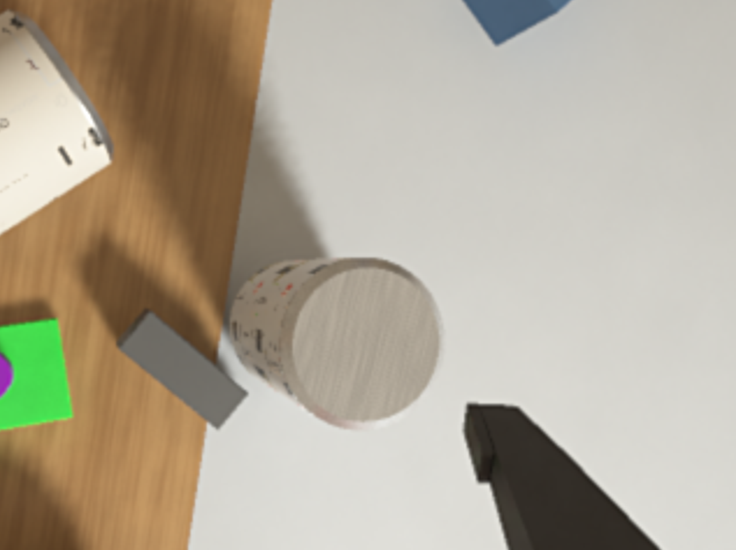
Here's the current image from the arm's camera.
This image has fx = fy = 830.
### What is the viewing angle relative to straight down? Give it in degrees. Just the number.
19

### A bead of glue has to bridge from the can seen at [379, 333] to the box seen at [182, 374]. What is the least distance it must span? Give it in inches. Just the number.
0.3

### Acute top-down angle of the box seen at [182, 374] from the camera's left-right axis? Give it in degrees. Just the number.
41

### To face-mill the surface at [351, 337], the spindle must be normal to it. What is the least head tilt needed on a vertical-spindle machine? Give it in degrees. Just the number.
0

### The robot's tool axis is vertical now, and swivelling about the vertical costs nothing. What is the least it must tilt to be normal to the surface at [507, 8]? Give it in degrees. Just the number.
90

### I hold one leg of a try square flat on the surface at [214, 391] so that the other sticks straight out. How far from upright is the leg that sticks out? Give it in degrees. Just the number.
0

